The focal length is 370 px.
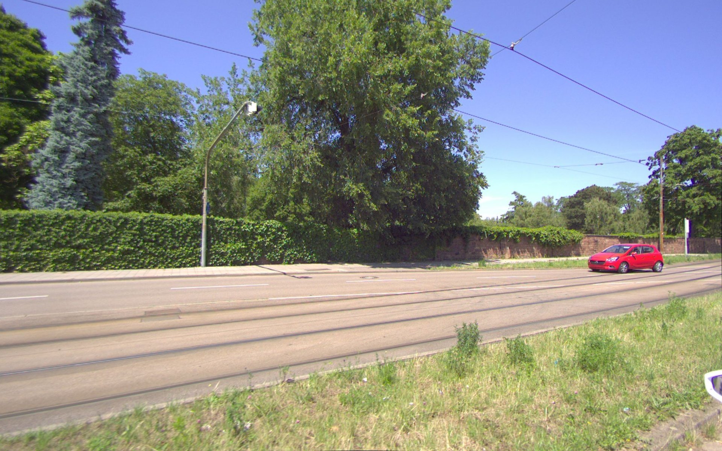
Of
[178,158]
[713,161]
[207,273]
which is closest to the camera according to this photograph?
[207,273]

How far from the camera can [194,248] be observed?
18.0 meters

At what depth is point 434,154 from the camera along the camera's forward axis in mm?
23159

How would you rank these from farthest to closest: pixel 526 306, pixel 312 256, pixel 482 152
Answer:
pixel 482 152, pixel 312 256, pixel 526 306

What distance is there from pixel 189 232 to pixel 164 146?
10607 mm

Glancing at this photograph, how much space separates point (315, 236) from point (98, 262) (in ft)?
33.3

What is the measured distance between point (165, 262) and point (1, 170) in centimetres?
1989

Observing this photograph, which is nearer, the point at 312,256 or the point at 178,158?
the point at 312,256

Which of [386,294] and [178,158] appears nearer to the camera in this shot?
[386,294]

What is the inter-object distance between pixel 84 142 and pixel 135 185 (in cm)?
666

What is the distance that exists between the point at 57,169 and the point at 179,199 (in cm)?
669

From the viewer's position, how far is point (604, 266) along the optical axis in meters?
20.7

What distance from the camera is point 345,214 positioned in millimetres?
22279

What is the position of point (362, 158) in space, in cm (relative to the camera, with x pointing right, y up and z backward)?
(-6, 371, -2033)

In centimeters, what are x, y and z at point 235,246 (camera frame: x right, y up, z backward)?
(-652, -91, -1884)

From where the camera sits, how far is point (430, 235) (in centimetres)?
2546

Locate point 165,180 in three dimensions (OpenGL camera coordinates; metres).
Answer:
(-11.97, 2.79, -22.36)

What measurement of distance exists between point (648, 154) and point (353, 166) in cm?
5281

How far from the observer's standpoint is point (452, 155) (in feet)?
95.0

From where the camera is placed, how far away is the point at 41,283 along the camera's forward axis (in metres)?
11.4

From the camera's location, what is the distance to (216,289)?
10547 millimetres

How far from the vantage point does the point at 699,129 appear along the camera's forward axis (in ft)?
156

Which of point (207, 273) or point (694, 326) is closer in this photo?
point (694, 326)
